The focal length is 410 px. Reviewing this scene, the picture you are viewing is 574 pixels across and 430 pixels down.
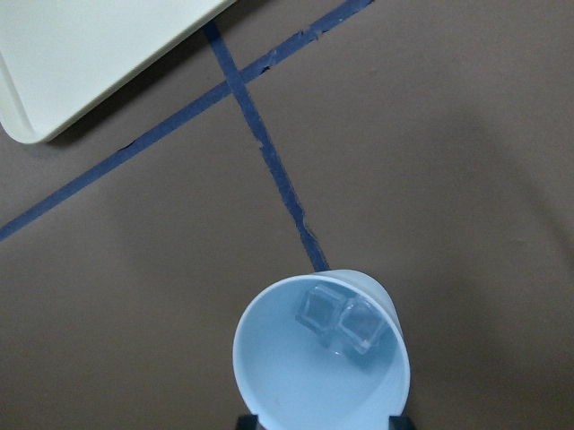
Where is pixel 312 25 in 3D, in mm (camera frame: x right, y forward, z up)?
(15, 253, 115)

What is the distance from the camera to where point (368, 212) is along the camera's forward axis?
24.7cm

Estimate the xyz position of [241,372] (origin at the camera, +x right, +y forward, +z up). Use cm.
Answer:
(-2.1, 18.7, -7.2)

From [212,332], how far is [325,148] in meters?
0.145

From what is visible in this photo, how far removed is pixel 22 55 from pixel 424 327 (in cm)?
35.6

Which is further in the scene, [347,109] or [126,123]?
[126,123]

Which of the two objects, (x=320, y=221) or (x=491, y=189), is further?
(x=320, y=221)

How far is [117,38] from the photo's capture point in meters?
0.295

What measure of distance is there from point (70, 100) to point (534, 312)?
0.338m

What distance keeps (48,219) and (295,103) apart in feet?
0.706

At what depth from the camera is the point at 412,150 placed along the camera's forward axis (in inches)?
9.37

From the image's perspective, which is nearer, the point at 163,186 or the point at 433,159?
the point at 433,159

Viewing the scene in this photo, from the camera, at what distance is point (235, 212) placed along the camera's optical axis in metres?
0.274

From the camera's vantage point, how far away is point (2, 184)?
1.110ft

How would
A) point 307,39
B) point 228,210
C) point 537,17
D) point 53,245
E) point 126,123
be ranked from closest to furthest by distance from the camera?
point 537,17
point 307,39
point 228,210
point 126,123
point 53,245

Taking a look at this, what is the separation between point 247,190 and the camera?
27.1cm

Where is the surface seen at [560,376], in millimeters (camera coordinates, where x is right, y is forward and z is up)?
(144, 218, -87)

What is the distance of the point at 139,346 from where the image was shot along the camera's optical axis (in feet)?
0.989

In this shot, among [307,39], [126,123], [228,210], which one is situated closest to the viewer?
[307,39]

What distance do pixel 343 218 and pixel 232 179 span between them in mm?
77

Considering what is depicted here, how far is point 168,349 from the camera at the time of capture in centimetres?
29.4

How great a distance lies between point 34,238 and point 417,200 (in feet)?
0.958

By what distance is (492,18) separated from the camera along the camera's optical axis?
0.731ft
